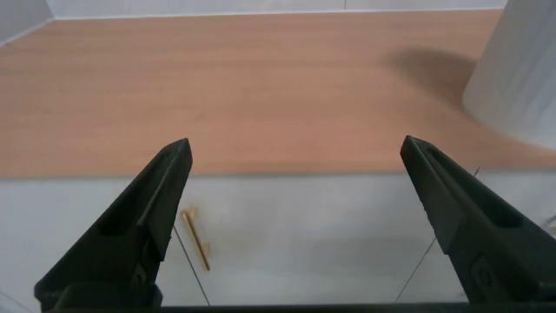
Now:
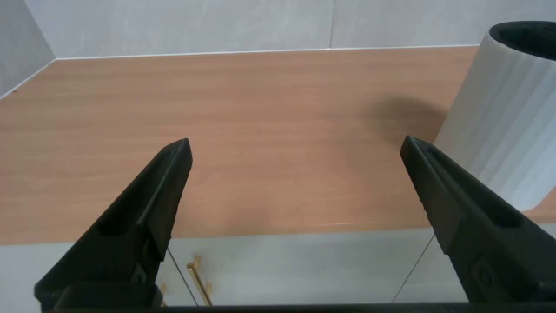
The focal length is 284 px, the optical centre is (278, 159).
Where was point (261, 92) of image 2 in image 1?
[268, 45]
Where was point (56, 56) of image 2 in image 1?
[54, 16]
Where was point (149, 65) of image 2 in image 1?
[151, 25]
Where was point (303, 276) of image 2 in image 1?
[314, 233]
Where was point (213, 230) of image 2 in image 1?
[209, 161]
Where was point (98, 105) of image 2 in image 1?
[93, 56]
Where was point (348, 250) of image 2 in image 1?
[368, 198]
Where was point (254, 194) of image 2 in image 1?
[258, 129]
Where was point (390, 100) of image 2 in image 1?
[411, 52]
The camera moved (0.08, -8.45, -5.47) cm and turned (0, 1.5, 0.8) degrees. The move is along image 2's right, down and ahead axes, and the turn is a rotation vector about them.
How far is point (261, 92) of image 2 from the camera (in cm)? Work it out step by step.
In image 1: (268, 45)
Lens distortion: small
Corrected for the turn = (268, 45) rotated by (0, -1.5, -0.8) degrees = (259, 45)
Shift in y = 45 - 92 = -47 px
Pixels from centre = 45 - 159 = -114 px
Depth = (focal length · move down - pixels from centre · move ahead) / shift = (284 · (-8.45) - (-114) · (-5.47)) / (-47) = (-2399.8 - 623.58) / (-47) = -3023.38 / (-47) = 64.3 cm
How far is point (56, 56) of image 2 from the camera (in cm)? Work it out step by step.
In image 1: (54, 16)
Lens distortion: small
Corrected for the turn = (54, 16) rotated by (0, -1.5, -0.8) degrees = (40, 16)
Shift in y = 16 - 56 = -40 px
Pixels from centre = 16 - 159 = -143 px
Depth = (focal length · move down - pixels from centre · move ahead) / shift = (284 · (-8.45) - (-143) · (-5.47)) / (-40) = (-2399.8 - 782.21) / (-40) = -3182.01 / (-40) = 79.6 cm
